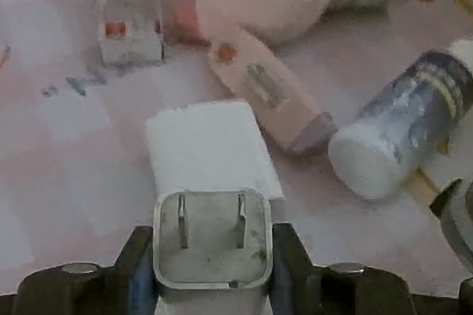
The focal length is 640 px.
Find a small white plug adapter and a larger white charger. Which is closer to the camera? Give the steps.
Small white plug adapter: at (213, 254), depth ≈ 13.7 cm
Larger white charger: at (213, 151), depth ≈ 24.1 cm
Depths: 13.7 < 24.1
Closer to the camera: small white plug adapter
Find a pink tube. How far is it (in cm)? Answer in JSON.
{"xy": [269, 91], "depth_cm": 27.5}
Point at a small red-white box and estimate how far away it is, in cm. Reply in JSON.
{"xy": [131, 22], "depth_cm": 31.0}
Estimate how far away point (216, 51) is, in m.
0.298
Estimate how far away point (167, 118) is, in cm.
25.4
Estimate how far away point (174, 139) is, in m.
0.246
